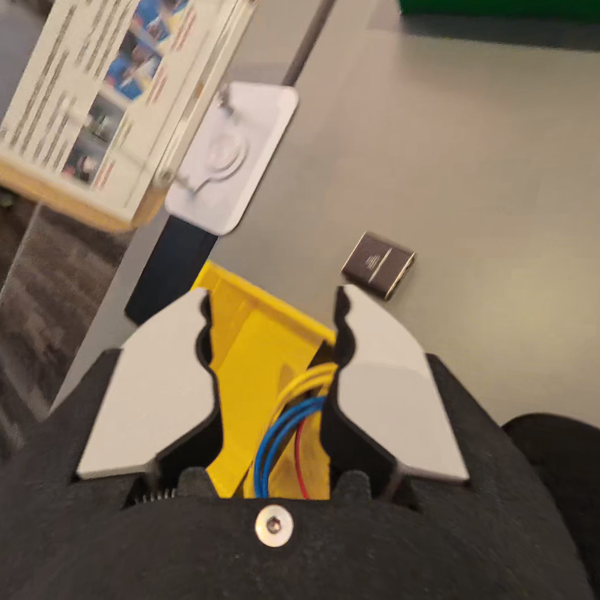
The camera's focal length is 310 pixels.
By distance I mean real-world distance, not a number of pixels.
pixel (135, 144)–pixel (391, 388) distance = 33 centimetres
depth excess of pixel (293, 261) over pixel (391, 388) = 31 centimetres
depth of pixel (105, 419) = 7 centimetres
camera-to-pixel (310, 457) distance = 33 centimetres
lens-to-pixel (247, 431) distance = 37 centimetres
